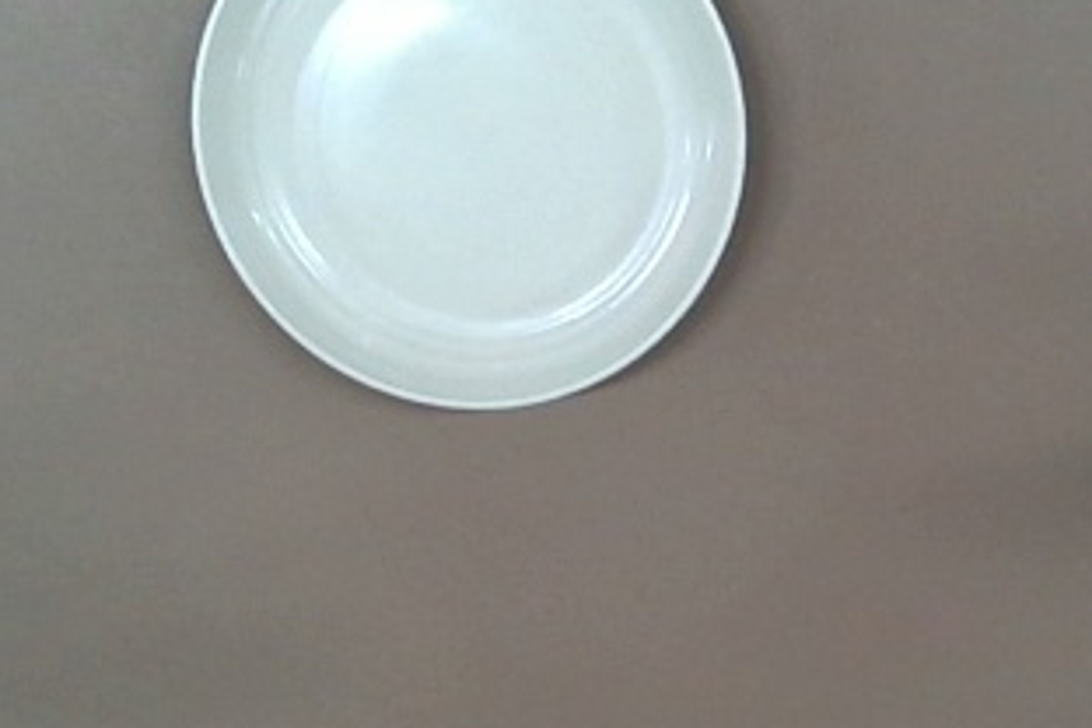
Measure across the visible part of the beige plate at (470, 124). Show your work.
Actual size ~ 20.1 cm
Opposite edges: (190, 129), (747, 129)
Size in the image = 747 - 190 = 557 px
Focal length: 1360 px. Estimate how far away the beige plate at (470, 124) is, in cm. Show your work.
Distance = focal length * actual size / size in the image = 1360 * 20.1 / 557 = 49.1 cm
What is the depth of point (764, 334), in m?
0.53
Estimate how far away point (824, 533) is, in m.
0.56
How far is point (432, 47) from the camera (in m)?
0.49
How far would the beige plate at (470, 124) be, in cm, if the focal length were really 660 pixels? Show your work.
Distance = focal length * actual size / size in the image = 660 * 20.1 / 557 = 23.8 cm
